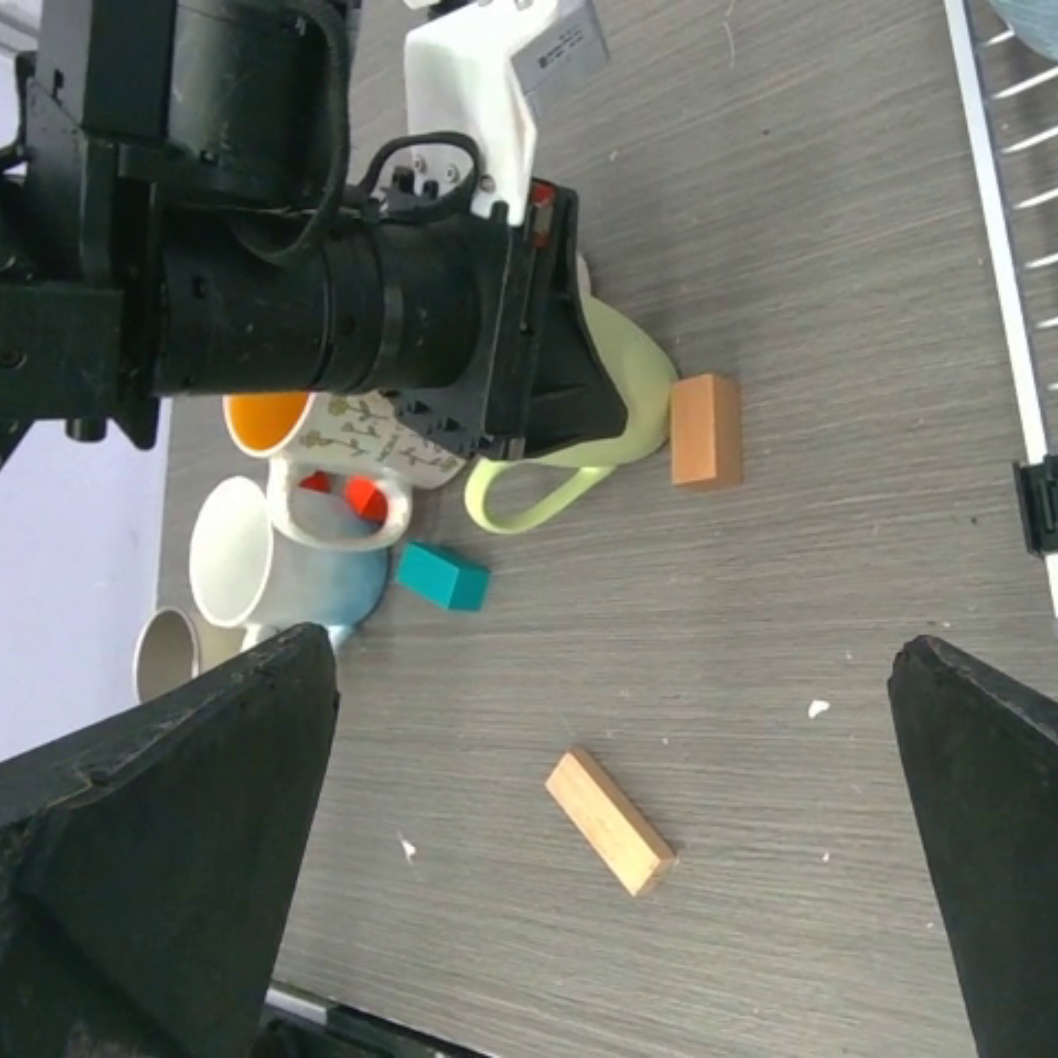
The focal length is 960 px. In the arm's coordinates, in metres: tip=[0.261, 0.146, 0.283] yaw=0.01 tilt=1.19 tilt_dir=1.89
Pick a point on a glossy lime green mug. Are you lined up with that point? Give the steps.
Glossy lime green mug: at (644, 375)
Where the gripper would land if it went straight down: (1052, 704)
Offset right in the image ≈ -0.152 m
Offset up in the image ≈ 0.153 m
Image right, in the arm's axes = (cos(yaw), sin(yaw)) = (cos(0.01), sin(0.01)) = (1.000, 0.010)
Image up, in the arm's axes = (-sin(yaw), cos(yaw)) = (-0.010, 1.000)
Move = offset right × image right + offset up × image up = -0.152 × (1.000, 0.010) + 0.153 × (-0.010, 1.000) = (-0.154, 0.151) m
Target = tip + move = (0.261, 0.146) + (-0.154, 0.151) = (0.107, 0.297) m
Length of the move = √((-0.154)² + 0.151²) = 0.216 m
Lined up (within 0.02 m)? 0.216 ≥ 0.02, so no
